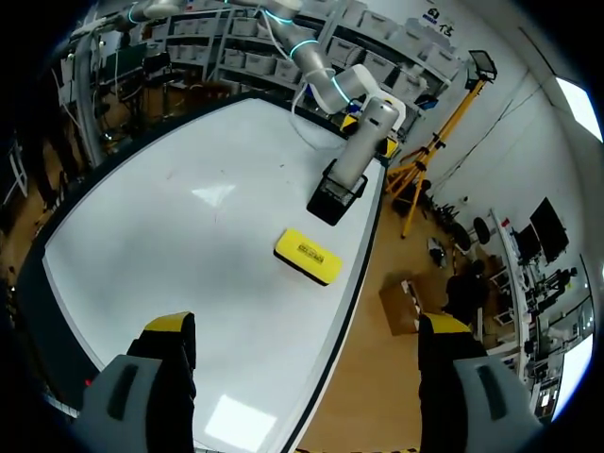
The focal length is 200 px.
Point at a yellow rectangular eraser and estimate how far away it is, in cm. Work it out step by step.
Position in the image: (303, 254)
Edge pixels: (279, 239), (336, 275)
Size in the image = sqrt((336 - 279)^2 + (275 - 239)^2) = 67 px
Real size: about 10.9 cm
Distance from the camera = focal length * real size / size in the image = 200 * 10.9 / 67 = 32.5 cm
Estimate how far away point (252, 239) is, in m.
0.330
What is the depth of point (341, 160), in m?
0.318
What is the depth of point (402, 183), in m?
1.840
